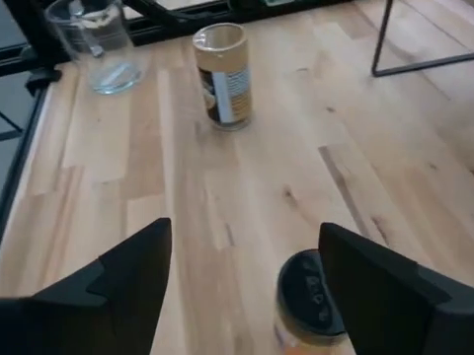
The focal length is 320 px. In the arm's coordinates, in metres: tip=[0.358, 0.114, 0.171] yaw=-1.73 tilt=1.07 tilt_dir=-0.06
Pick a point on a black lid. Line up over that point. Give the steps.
Black lid: at (310, 287)
Where the gripper would land: (273, 353)
Gap right in the picture ≈ 0.024 m
Gap up in the picture ≈ 0.008 m
Picture right, in the arm's axes = (cos(yaw), sin(yaw)) = (cos(-1.73), sin(-1.73)) = (-0.159, -0.987)
Picture up, in the arm's axes = (-sin(yaw), cos(yaw)) = (0.987, -0.159)
Move = gap right × picture right + gap up × picture up = 0.024 × (-0.159, -0.987) + 0.008 × (0.987, -0.159) = (0.004, -0.025) m
Target = tip + move = (0.358, 0.114) + (0.004, -0.025) = (0.362, 0.089) m
Length of the move = √(0.004² + (-0.025)²) = 0.025 m
Lined up already (within 0.02 m)? 0.025 ≥ 0.02, so no
